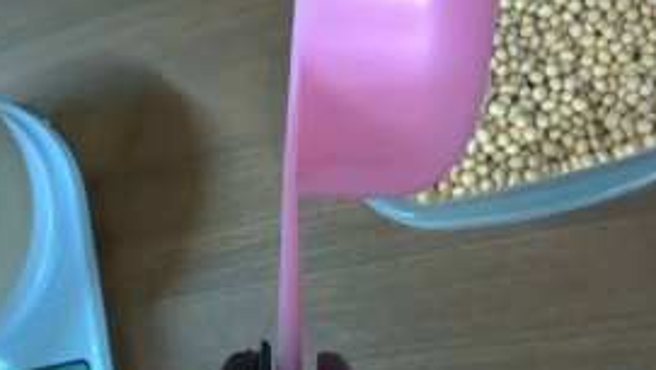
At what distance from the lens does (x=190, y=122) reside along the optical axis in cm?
43.5

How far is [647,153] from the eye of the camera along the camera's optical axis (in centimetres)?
30.7

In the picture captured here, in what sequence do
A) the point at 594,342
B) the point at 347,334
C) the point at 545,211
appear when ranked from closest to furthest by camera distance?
the point at 545,211, the point at 594,342, the point at 347,334

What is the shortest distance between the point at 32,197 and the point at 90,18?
0.122 m

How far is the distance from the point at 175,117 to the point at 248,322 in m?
0.120

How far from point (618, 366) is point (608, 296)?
0.100 ft

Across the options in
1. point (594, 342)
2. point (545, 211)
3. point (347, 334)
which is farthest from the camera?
point (347, 334)

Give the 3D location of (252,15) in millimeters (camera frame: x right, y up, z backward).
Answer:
(-42, 95, -430)

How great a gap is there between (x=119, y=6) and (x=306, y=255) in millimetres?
188

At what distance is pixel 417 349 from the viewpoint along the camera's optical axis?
389mm

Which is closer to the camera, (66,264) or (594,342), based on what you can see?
(594,342)

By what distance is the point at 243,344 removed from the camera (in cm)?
41.5

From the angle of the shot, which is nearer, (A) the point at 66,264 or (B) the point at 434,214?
(B) the point at 434,214

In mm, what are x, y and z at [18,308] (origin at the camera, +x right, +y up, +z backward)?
(-160, -63, -406)

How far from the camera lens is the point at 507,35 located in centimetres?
34.8

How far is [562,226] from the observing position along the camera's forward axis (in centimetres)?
37.5

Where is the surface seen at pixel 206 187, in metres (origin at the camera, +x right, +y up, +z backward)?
(-0.066, -0.001, -0.429)

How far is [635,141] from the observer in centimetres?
33.4

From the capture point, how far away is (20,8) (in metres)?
0.477

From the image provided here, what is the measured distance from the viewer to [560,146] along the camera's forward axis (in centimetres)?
33.6

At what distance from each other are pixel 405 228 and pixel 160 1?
0.194 meters

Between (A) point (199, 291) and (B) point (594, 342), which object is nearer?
(B) point (594, 342)

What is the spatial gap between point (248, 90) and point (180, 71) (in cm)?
4.4
